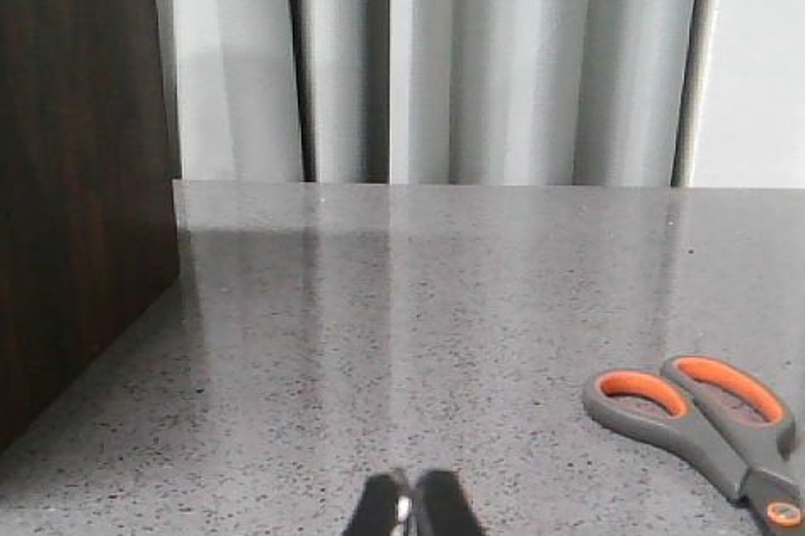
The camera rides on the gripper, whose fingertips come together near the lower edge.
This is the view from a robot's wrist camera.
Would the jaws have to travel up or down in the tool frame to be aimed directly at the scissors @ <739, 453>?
Down.
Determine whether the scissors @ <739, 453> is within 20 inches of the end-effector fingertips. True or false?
True.
